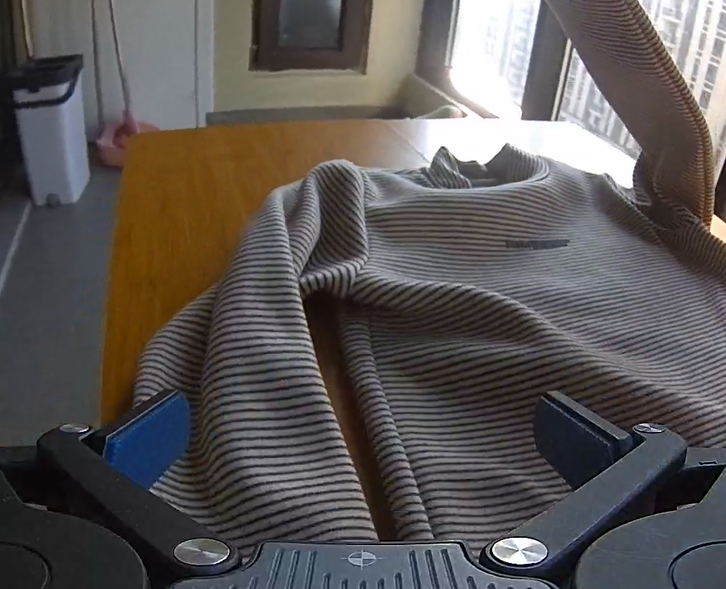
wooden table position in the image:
x=170, y=221
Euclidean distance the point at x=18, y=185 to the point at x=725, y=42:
77.5 in
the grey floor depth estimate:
40.9 in
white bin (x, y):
x=51, y=135
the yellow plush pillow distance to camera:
yellow plush pillow not found
